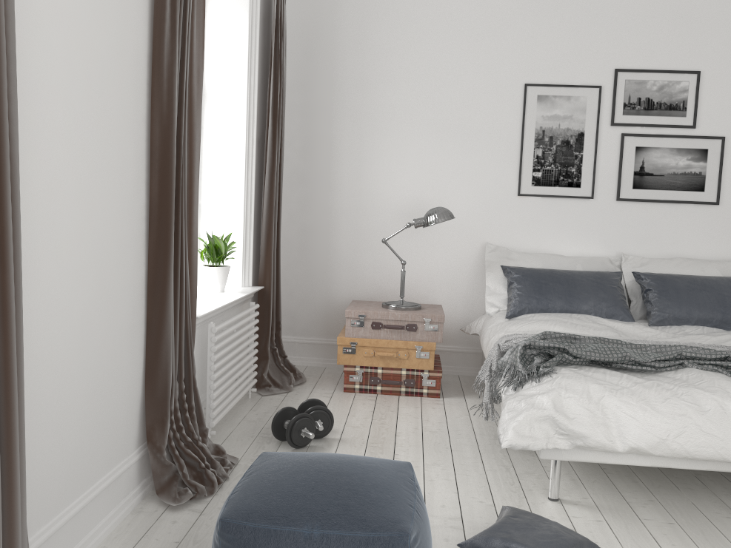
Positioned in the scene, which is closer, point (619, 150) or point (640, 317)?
point (640, 317)

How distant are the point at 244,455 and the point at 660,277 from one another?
9.62 feet

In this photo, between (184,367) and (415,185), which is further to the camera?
(415,185)

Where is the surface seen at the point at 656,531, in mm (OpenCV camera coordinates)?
(1130, 1000, 2555)

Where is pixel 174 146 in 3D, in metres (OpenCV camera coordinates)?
(-0.75, -0.50, 2.58)

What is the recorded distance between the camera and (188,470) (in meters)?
2.73

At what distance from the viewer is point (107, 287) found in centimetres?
227

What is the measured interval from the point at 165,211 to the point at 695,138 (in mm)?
3872

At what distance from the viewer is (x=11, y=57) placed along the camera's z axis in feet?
4.84

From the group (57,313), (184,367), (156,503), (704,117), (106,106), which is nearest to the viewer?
(57,313)

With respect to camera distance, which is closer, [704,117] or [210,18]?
[210,18]

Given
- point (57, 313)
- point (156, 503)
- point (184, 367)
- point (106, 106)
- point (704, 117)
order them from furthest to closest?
point (704, 117) > point (184, 367) > point (156, 503) > point (106, 106) > point (57, 313)

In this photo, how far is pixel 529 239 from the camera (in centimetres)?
487

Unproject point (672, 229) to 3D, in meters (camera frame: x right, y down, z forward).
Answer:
(2.23, -0.32, 4.78)

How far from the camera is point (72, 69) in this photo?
1971 millimetres

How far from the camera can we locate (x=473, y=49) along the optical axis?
4776mm

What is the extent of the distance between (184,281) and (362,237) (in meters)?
2.30

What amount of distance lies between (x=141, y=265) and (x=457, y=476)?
1.67m

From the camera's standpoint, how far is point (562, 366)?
3.03 meters

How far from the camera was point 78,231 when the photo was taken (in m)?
2.06

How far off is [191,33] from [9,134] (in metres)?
1.46

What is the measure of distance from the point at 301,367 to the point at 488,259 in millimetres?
1614

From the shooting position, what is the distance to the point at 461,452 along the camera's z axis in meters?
3.32
